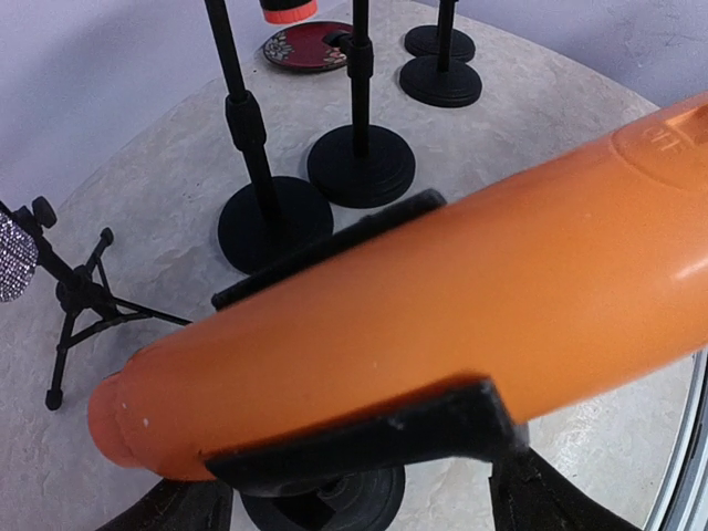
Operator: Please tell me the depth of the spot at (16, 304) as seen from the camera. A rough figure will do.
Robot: Roughly 32 centimetres
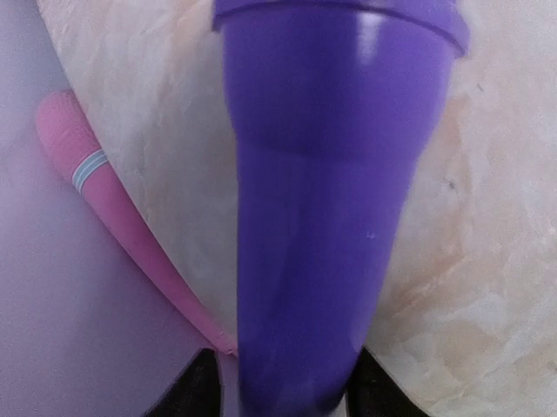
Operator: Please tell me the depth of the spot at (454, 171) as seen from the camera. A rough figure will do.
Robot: Roughly 7 centimetres
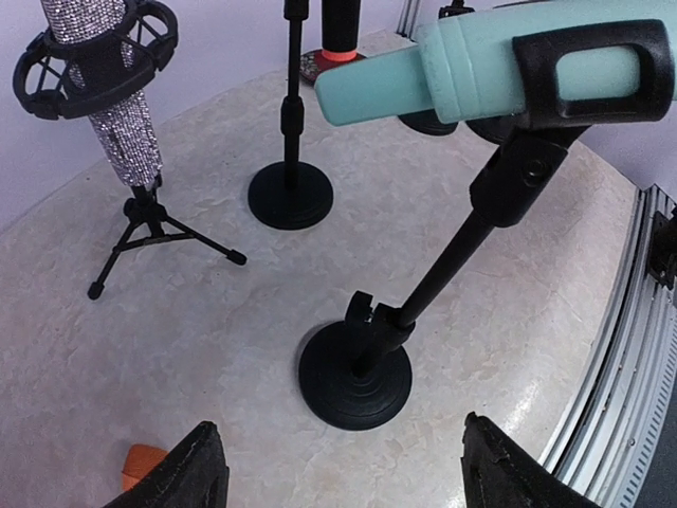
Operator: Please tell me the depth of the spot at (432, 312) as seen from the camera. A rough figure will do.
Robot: Roughly 41 centimetres
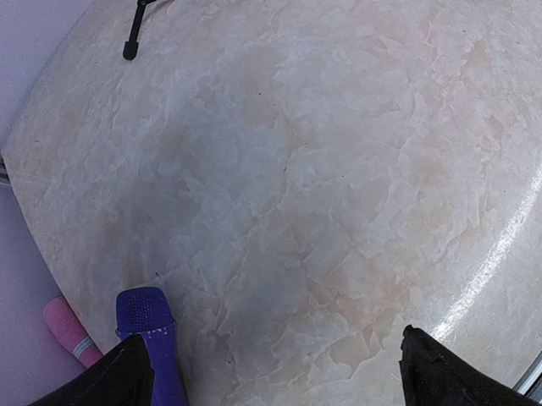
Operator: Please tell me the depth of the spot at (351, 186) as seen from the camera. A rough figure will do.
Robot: Roughly 21 centimetres
